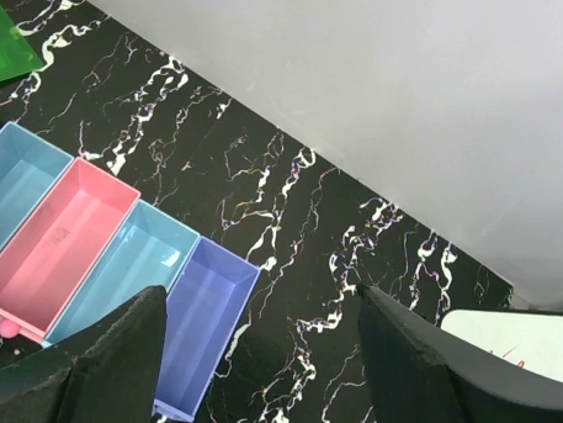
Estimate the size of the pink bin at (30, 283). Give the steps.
Real span ≈ 17.0 cm
Edges: (2, 320), (105, 173)
Span in the image = √((105 - 2)² + (320 - 173)²) = 179 px
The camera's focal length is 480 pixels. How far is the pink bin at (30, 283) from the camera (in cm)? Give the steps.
Depth = focal length · real span / span in the image = 480 · 17.0 / 179 = 45.6 cm
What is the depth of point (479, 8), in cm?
41.9
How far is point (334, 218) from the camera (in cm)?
66.0
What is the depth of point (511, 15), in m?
0.412
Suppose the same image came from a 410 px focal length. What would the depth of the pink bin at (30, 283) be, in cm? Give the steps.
Depth = focal length · real span / span in the image = 410 · 17.0 / 179 = 38.9 cm
